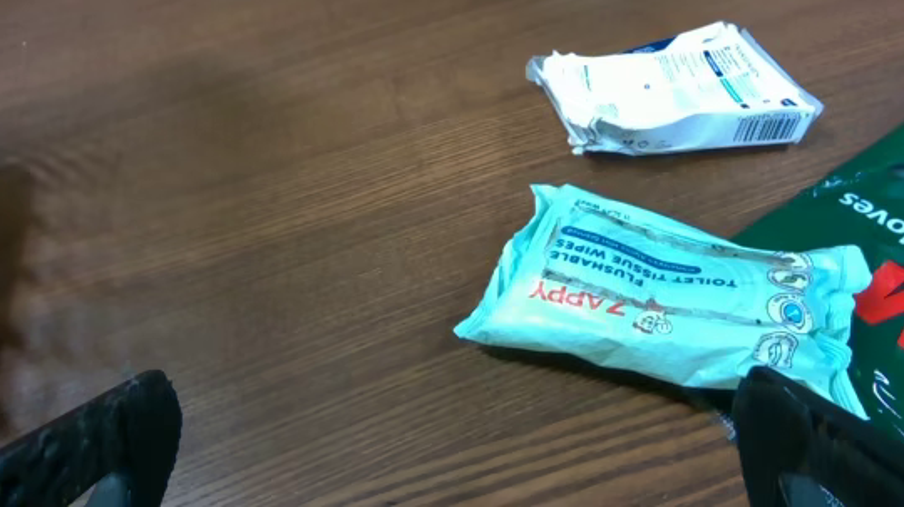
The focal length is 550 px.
Query: If paint floods the photo upward from the bottom, does the white printed packet at x=690, y=94 stay clear of it longer than the light blue wipes packet at x=623, y=290?
Result: yes
Query: If the white printed packet at x=690, y=94 is the target, which direction of camera turn would worsen the aim, right or left?
Result: left
Query: If each half of the frame held a separate inventory, which half's inventory, left or right, would contain the white printed packet at x=690, y=94?
Result: right
